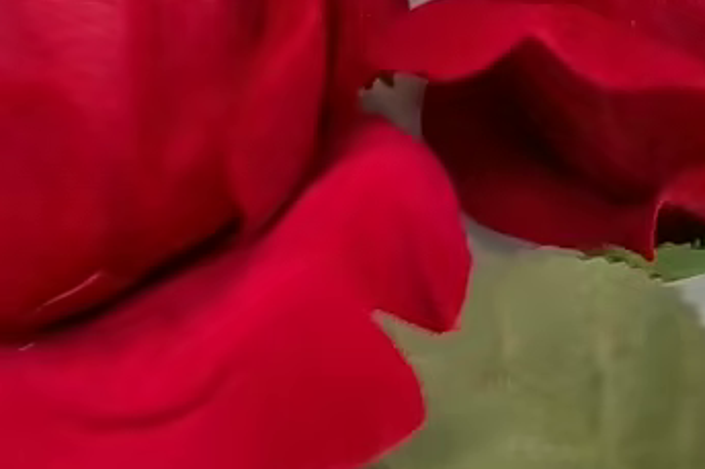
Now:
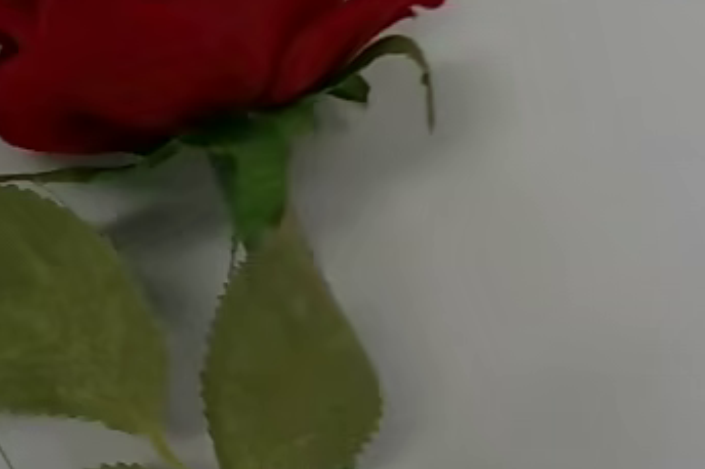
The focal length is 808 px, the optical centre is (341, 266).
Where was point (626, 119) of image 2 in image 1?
out of view
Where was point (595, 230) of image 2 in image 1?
out of view
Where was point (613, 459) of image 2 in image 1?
out of view
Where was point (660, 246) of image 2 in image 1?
out of view
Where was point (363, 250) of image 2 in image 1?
out of view
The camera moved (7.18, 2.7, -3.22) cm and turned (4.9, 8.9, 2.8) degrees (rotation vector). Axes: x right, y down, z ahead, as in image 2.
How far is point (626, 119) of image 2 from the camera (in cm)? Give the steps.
In image 1: out of view, so can't triangulate
Depth by eye ≈ 19.6 cm
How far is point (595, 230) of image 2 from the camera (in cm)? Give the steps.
In image 1: out of view, so can't triangulate
Depth by eye ≈ 19.1 cm
